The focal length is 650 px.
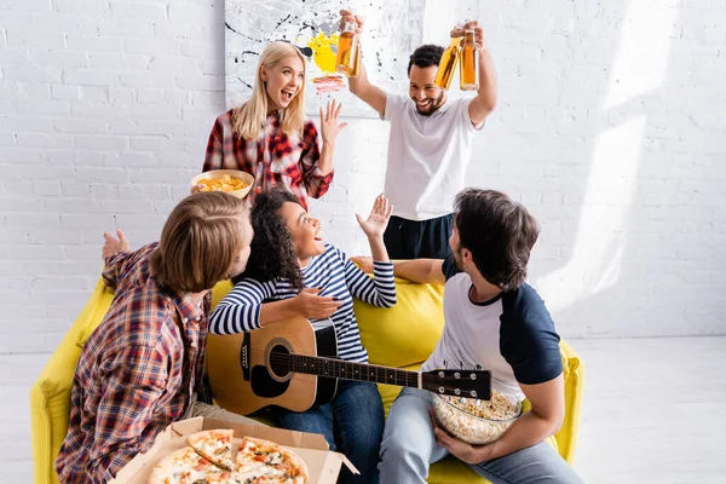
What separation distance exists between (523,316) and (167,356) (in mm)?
872

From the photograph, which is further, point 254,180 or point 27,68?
point 27,68

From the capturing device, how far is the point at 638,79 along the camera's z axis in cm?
325

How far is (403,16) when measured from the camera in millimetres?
2957

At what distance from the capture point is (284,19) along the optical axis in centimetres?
288

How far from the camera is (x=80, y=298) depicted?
3094 millimetres

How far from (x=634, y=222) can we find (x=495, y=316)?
214 cm

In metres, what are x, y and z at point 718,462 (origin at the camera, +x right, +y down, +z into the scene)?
(1.41, 0.88, 2.57)

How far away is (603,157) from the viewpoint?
3359 millimetres

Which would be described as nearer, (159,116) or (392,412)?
(392,412)

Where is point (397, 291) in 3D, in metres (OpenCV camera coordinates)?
(0.12, 0.17, 2.27)

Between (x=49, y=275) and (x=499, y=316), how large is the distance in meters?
2.28

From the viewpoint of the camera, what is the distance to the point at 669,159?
342 cm

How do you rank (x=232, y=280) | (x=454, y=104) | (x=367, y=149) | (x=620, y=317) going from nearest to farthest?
1. (x=232, y=280)
2. (x=454, y=104)
3. (x=367, y=149)
4. (x=620, y=317)

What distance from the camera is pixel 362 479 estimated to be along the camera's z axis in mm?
1829

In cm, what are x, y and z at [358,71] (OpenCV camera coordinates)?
(-2, -63, 241)

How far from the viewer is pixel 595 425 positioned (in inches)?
110

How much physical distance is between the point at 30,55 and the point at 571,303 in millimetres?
2932

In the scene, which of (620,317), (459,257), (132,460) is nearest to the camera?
(132,460)

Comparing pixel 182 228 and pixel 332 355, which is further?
pixel 332 355

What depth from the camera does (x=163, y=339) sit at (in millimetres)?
1496

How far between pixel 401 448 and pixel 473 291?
0.46 meters

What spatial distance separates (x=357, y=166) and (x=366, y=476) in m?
1.66
